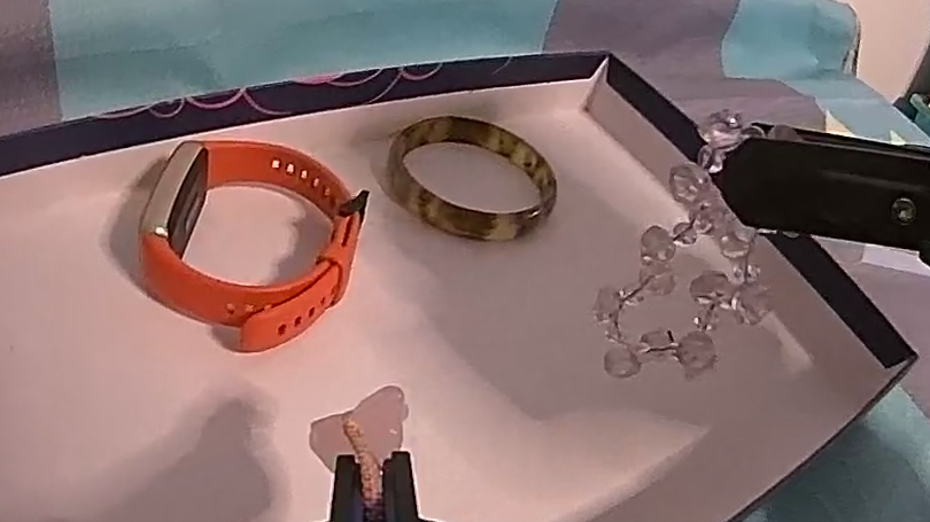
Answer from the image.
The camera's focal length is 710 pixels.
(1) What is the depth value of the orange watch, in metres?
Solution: 0.179
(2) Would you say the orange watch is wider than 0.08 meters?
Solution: no
